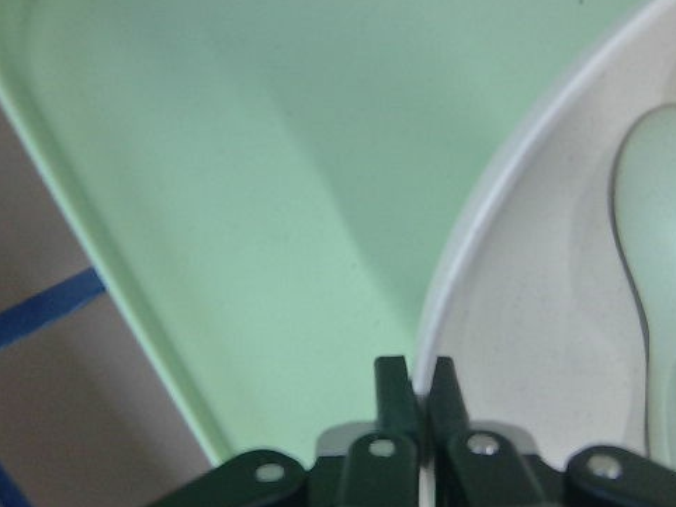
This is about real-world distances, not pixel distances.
Euclidean the point at [18, 149]–the point at [37, 365]: 2.7 in
the point at [152, 198] depth: 8.4 in
nearer to lens (the point at [336, 496] / the point at [37, 365]): the point at [336, 496]
